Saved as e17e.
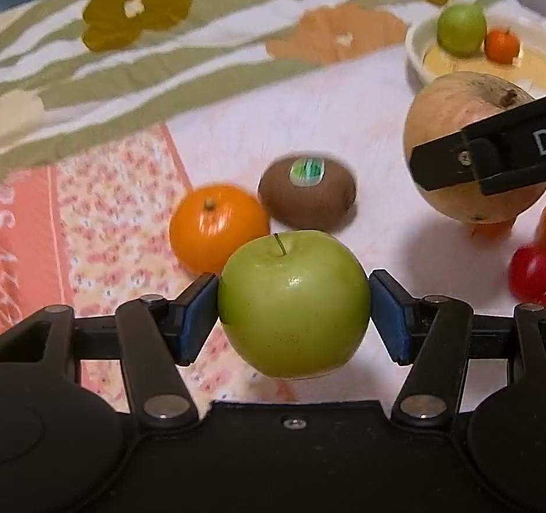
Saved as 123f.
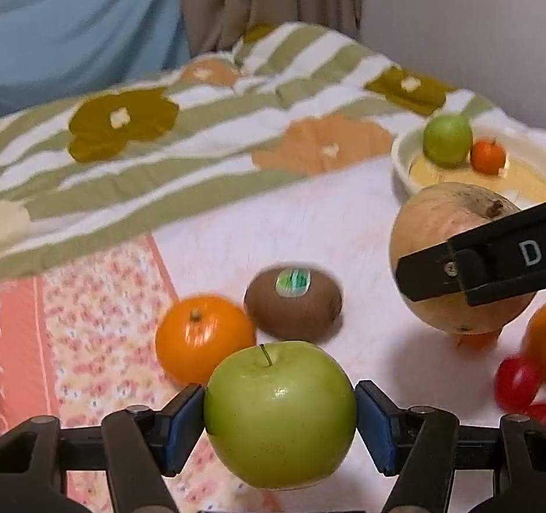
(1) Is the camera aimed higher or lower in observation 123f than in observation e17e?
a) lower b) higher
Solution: b
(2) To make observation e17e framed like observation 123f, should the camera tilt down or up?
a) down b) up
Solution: b
